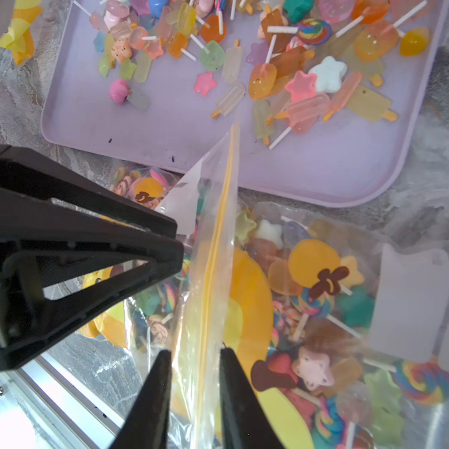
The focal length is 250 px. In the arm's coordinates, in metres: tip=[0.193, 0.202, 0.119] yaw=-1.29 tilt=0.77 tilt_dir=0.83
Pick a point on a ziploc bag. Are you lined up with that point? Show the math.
Ziploc bag: pixel (402, 332)
Where the gripper would land if lowered straight down: (240, 329)
Gap right in the image ≈ 0.079 m
Gap up in the image ≈ 0.005 m
Image right, in the arm's axes = (cos(yaw), sin(yaw)) = (cos(-1.29), sin(-1.29)) = (0.277, -0.961)
Image up, in the arm's axes = (-sin(yaw), cos(yaw)) = (0.961, 0.277)
Move = gap right × image right + gap up × image up = 0.079 × (0.277, -0.961) + 0.005 × (0.961, 0.277) = (0.027, -0.075) m
Target = tip + move = (0.193, 0.202) + (0.027, -0.075) = (0.220, 0.127) m
Length of the move = √(0.027² + (-0.075)²) = 0.080 m
Lined up (within 0.02 m)? 0.080 ≥ 0.02, so no
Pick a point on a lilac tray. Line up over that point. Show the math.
Lilac tray: pixel (335, 165)
Where the gripper would land if lowered straight down: (240, 329)
Gap right in the image ≈ 0.058 m
Gap up in the image ≈ 0.101 m
Image right, in the arm's axes = (cos(yaw), sin(yaw)) = (cos(-1.29), sin(-1.29)) = (0.277, -0.961)
Image up, in the arm's axes = (-sin(yaw), cos(yaw)) = (0.961, 0.277)
Move = gap right × image right + gap up × image up = 0.058 × (0.277, -0.961) + 0.101 × (0.961, 0.277) = (0.113, -0.028) m
Target = tip + move = (0.193, 0.202) + (0.113, -0.028) = (0.306, 0.174) m
Length of the move = √(0.113² + (-0.028)²) = 0.116 m
Lined up to begin with (within 0.02 m)? 0.116 ≥ 0.02, so no
